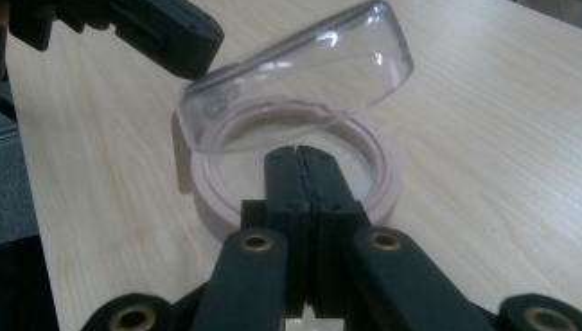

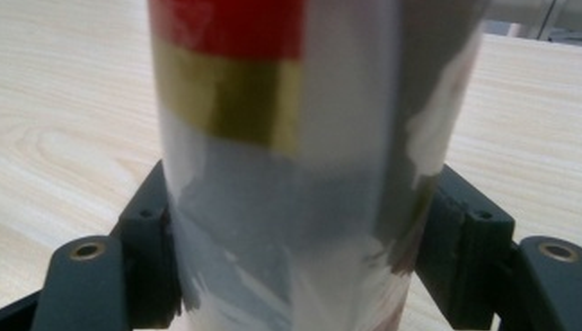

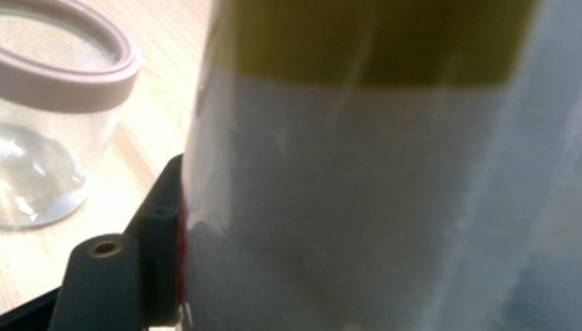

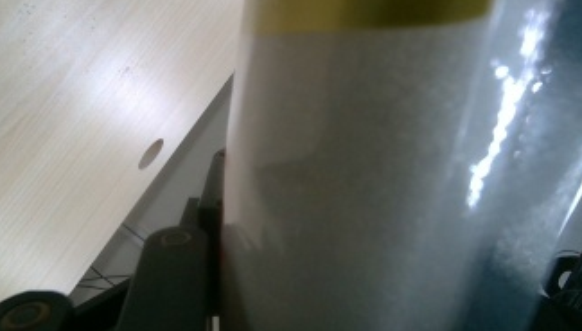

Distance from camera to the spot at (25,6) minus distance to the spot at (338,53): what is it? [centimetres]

13.6 centimetres

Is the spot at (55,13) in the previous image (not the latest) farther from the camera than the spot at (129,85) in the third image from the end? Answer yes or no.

no

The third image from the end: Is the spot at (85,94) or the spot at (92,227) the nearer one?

the spot at (92,227)

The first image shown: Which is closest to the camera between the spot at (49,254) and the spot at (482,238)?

the spot at (49,254)

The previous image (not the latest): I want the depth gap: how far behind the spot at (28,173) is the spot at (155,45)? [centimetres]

23.0 centimetres

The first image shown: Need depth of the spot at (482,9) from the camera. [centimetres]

51.1 centimetres

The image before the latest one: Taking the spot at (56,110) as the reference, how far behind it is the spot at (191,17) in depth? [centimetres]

37.1 centimetres

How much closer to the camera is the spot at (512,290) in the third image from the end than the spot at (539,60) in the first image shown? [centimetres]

35.3 centimetres

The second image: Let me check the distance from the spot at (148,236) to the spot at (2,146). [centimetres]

24.8 centimetres

